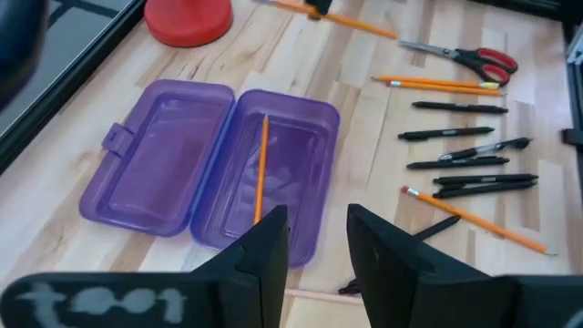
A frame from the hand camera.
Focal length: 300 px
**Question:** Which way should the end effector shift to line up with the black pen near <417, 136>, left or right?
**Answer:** Right

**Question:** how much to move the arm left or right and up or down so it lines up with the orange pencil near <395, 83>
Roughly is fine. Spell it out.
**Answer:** Fifteen centimetres to the right, two centimetres up

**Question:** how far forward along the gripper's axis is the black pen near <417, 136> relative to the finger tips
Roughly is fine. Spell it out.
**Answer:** Thirty-one centimetres

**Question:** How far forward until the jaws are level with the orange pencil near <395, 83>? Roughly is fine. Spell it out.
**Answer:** Thirty-eight centimetres

